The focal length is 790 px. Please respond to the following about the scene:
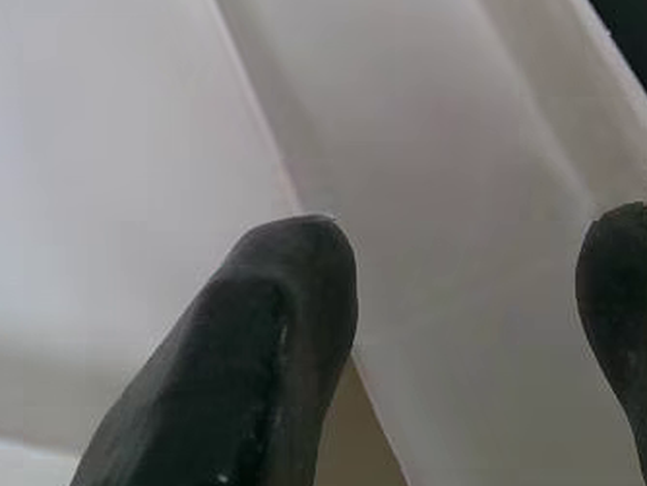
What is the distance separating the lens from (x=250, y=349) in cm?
6.8

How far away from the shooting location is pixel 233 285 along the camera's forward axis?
7.6 cm

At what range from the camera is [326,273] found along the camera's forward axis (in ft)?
0.284

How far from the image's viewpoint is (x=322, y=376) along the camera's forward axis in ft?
0.274
